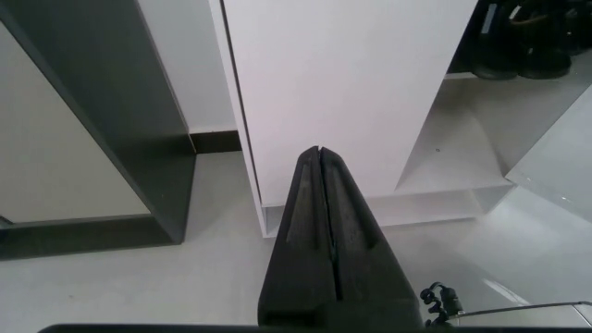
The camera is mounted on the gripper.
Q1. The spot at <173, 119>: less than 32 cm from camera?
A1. no

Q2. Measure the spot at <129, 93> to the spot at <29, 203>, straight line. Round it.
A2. The Euclidean distance from the spot at <129, 93> to the spot at <29, 203> measures 23 cm.

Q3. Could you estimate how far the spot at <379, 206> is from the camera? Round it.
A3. The range from the camera to the spot at <379, 206> is 66 cm.

